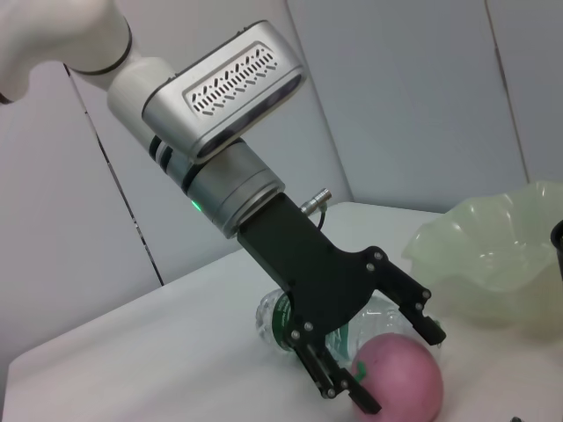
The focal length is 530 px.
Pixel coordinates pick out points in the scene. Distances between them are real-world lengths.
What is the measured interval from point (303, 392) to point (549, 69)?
15.28 inches

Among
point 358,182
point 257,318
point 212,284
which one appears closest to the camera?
point 257,318

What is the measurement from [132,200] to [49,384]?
1.014ft

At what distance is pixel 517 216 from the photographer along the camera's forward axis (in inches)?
22.01

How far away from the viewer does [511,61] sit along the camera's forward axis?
563 millimetres

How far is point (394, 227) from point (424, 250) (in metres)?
0.23

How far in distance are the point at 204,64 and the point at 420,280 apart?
0.28 meters

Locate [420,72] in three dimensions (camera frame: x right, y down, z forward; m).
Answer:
(0.171, -0.180, 0.690)

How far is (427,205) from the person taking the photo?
0.80m

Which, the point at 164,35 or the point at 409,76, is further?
the point at 164,35

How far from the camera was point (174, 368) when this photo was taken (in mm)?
574

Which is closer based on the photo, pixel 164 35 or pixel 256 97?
pixel 256 97

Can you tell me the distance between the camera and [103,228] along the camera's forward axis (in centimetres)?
83.8

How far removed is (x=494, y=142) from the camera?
63.0cm

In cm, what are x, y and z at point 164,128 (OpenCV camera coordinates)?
(-7.2, -4.9, 31.3)

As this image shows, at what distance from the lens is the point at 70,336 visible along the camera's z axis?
0.78 metres

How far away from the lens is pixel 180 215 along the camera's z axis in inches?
34.95

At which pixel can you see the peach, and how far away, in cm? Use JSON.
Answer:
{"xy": [401, 376], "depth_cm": 33.8}
